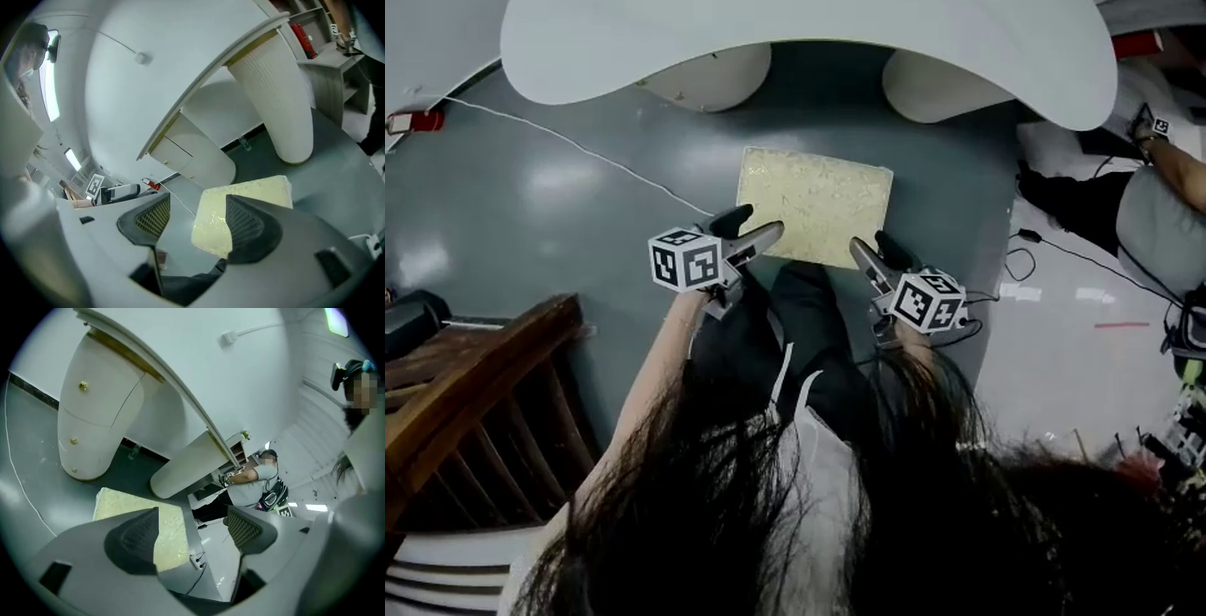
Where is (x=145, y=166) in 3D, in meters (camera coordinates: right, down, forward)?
(-0.884, 0.235, 1.692)

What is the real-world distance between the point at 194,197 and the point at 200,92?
111.3 cm

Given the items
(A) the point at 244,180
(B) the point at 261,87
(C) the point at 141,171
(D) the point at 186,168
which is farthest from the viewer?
(C) the point at 141,171

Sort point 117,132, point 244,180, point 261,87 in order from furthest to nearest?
1. point 117,132
2. point 244,180
3. point 261,87

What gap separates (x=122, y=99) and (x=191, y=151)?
1031mm

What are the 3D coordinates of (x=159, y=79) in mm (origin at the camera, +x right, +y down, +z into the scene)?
(-299, -656, 666)

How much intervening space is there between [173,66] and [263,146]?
1.035 metres

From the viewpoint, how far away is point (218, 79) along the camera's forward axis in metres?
0.603

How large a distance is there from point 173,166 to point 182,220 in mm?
795

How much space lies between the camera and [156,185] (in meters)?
2.122

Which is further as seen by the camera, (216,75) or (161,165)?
(161,165)

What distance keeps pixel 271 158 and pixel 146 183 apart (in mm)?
2268

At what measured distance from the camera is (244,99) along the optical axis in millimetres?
658

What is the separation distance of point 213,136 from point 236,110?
353 mm

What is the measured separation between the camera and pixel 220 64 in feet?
0.658

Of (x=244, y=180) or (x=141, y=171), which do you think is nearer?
(x=244, y=180)

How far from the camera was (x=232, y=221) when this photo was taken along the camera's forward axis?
0.078 meters

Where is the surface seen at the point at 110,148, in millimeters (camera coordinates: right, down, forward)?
(-1659, -105, 1565)

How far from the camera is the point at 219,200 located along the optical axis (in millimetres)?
331

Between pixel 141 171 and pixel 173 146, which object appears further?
pixel 141 171

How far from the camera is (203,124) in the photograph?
0.904m

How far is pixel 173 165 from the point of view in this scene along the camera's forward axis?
1.997 ft

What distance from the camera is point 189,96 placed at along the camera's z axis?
12.17 inches
